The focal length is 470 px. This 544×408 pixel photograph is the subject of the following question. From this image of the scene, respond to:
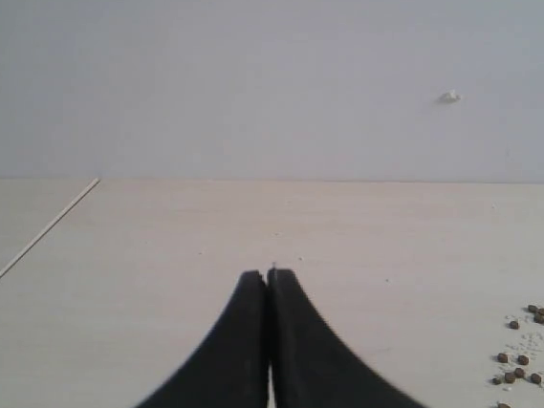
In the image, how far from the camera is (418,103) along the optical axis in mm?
627

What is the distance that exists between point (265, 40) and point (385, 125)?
0.659ft

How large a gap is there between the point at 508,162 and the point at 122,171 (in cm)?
56.8

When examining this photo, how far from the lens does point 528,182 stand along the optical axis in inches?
26.36

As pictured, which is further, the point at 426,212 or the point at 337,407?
the point at 426,212

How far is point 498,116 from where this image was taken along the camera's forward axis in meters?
0.624

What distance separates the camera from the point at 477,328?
424mm

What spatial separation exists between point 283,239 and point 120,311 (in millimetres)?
202

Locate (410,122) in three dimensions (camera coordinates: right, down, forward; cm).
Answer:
(18.8, -11.1, 64.2)

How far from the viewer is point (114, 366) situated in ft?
1.317

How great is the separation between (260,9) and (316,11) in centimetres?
7.1

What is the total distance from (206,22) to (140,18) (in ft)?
0.292

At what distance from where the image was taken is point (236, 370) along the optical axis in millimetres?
75

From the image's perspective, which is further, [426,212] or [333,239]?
[426,212]

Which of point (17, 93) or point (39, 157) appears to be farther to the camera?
point (39, 157)

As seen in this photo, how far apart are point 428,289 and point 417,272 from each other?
28 millimetres

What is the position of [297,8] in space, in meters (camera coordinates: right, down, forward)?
(0.032, -0.244, 0.576)

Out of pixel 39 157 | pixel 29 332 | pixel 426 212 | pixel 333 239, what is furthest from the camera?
pixel 39 157

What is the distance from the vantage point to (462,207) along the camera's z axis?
62.0cm

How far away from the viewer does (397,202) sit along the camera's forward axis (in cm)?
64.2

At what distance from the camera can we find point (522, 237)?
551 mm

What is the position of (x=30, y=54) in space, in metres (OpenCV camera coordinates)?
(-0.342, -0.211, 0.654)

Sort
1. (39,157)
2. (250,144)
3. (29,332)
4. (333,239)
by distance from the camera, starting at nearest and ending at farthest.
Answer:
(29,332)
(333,239)
(250,144)
(39,157)
